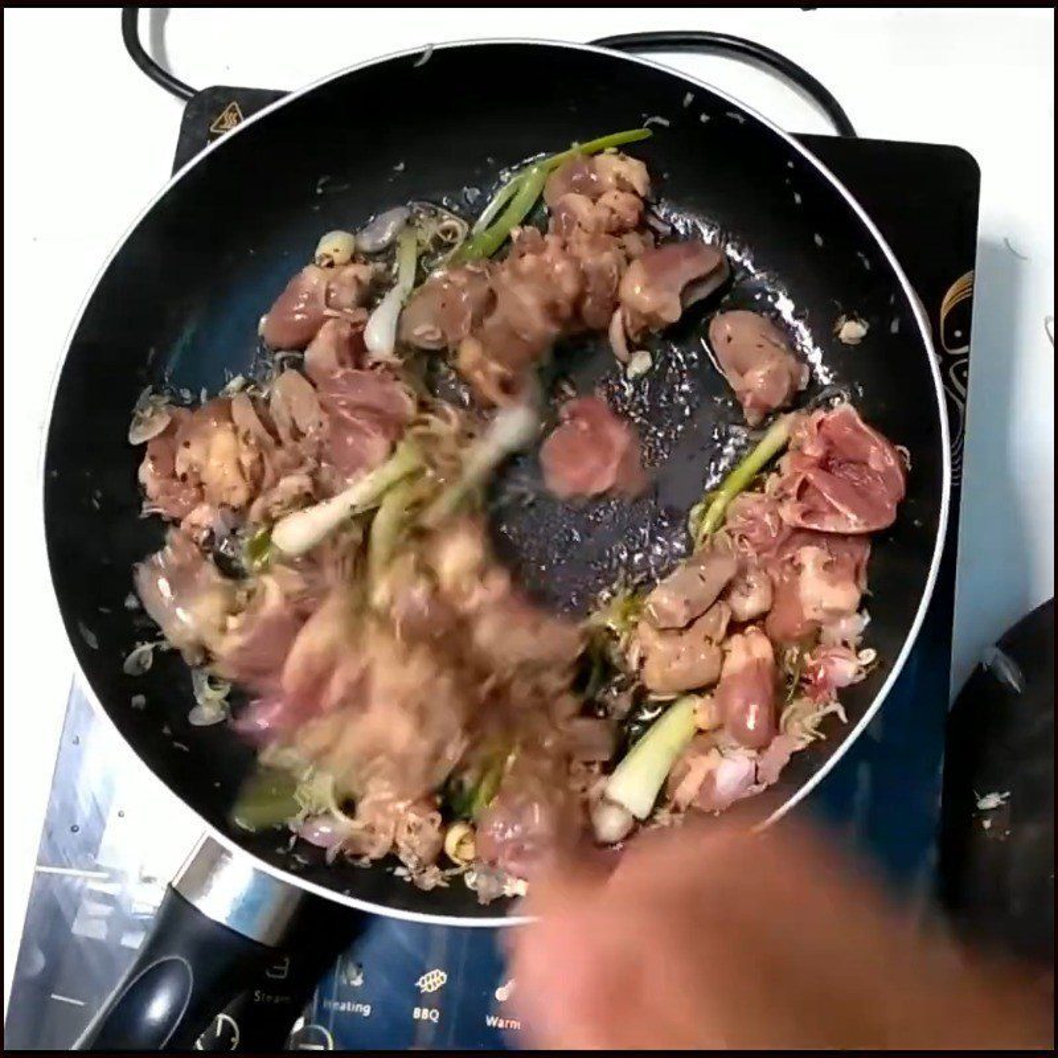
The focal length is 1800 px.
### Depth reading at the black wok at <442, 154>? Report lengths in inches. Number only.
24.4

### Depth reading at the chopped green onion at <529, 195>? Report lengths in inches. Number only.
24.0

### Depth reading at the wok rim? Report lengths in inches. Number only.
23.1

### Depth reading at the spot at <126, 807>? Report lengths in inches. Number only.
22.8

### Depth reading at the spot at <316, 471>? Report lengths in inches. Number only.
23.5

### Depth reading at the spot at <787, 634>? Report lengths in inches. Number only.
22.5

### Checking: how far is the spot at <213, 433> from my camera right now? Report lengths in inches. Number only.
23.2

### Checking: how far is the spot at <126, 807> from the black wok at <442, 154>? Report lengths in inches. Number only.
9.6

